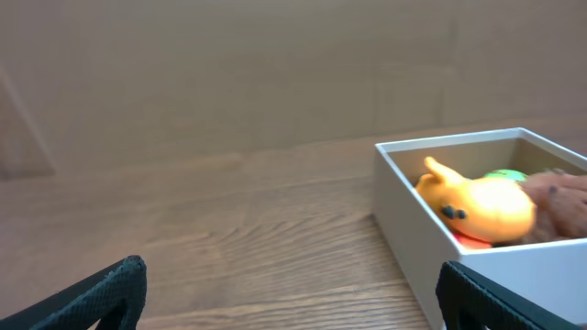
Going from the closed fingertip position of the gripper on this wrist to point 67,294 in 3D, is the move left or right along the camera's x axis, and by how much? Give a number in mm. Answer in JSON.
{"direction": "left", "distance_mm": 51}

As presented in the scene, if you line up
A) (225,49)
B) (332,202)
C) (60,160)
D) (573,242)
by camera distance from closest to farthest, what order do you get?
(573,242) < (332,202) < (225,49) < (60,160)

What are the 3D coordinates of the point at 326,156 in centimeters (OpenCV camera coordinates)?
(6.1, -1.9, 56.8)

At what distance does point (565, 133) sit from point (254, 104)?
60.0cm

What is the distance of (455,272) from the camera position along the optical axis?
0.283 feet

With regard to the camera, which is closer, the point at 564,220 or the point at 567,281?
the point at 567,281

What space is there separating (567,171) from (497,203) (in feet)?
0.416

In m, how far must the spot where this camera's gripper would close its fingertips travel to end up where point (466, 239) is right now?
0.228

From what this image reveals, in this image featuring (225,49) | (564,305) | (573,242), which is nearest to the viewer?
(573,242)

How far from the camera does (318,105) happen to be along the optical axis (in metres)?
0.590

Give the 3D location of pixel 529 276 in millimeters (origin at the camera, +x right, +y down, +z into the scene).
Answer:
(167, 78, 209)

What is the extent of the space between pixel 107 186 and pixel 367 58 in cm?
53.2

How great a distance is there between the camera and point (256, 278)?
0.325 meters

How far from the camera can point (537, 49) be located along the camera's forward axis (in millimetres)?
590

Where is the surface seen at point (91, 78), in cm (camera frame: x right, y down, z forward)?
(-35.6, -15.4, 51.6)

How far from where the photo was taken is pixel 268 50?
1.739ft

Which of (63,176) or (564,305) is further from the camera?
(63,176)

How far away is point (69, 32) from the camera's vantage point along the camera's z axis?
1.574 ft

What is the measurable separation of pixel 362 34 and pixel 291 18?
133mm

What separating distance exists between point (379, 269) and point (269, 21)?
427mm

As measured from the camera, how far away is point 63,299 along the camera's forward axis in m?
0.065

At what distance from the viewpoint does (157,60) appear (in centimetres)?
51.5

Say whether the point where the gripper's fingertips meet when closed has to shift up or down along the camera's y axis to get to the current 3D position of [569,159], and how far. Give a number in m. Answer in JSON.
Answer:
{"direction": "up", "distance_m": 0.040}

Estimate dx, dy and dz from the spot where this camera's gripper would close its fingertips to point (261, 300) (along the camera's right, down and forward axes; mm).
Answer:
(-32, 102, 205)

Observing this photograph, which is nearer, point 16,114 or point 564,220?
point 564,220

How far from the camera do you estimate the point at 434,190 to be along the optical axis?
31.7 cm

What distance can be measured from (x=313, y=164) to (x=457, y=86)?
345 millimetres
